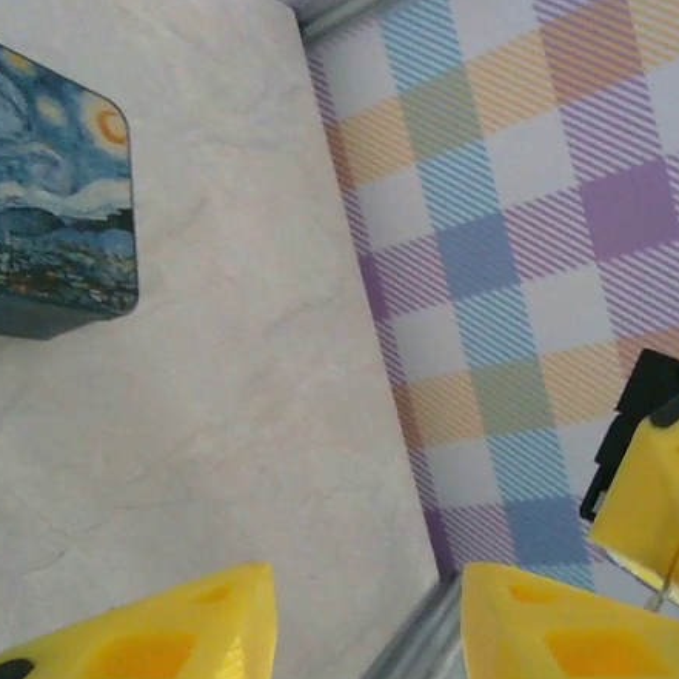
**Question:** Which way must the tin located at (3, 163) move, left or right in the image, to line up with the gripper?
a: right
b: left
**Answer:** a: right

**Question:** do the fingertips overshoot the tin located at (3, 163) when the gripper goes 10 centimeters forward?
a: Yes
b: No
**Answer:** b: No

